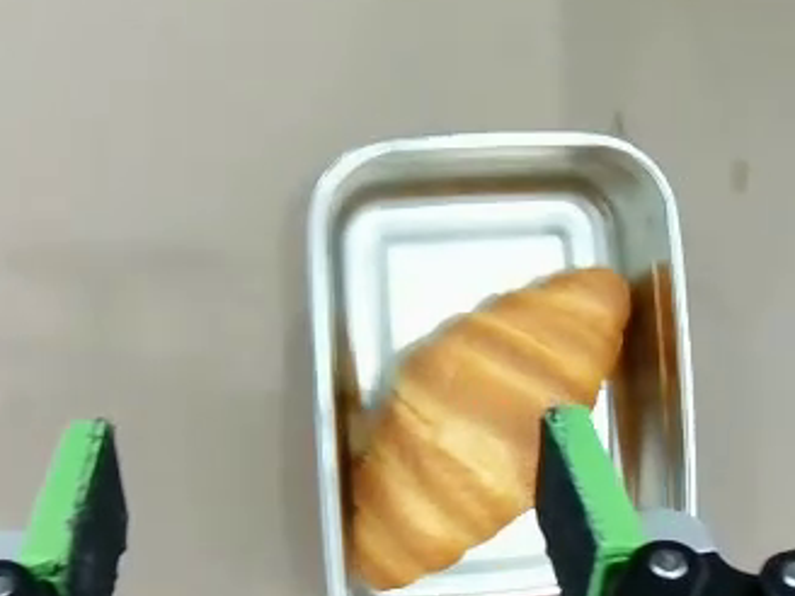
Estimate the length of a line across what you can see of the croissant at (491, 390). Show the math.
True span ≈ 13.6 cm
Endpoints: (371, 585), (565, 272)
Span in pixels = √((565 - 371)² + (585 - 272)²) = 368 px
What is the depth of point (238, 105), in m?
0.350
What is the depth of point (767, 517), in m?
0.335
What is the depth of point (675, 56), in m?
0.360
